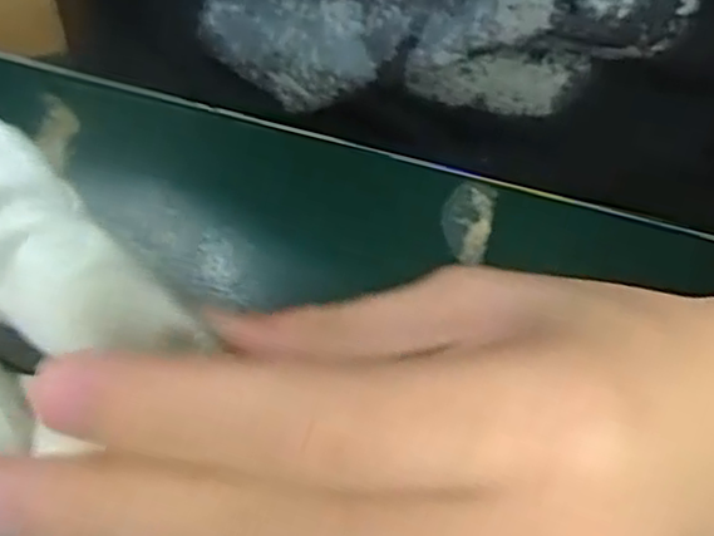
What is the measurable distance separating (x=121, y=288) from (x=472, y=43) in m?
0.193

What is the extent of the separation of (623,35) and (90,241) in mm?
222

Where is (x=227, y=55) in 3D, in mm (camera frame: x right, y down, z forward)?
(-55, -86, 356)

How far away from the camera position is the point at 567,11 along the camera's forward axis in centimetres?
29.9

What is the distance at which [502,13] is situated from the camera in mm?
300

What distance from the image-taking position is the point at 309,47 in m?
0.340

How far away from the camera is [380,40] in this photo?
12.89 inches

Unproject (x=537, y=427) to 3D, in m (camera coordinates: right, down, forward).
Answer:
(0.026, 0.024, 0.129)

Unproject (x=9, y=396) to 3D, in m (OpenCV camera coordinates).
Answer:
(-0.066, 0.024, 0.156)

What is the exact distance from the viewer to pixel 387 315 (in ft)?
0.578

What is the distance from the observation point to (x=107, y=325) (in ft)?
0.498

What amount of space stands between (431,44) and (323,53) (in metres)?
0.044

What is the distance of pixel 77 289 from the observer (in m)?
0.154

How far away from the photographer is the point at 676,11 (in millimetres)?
318

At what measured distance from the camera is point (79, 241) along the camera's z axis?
158 mm
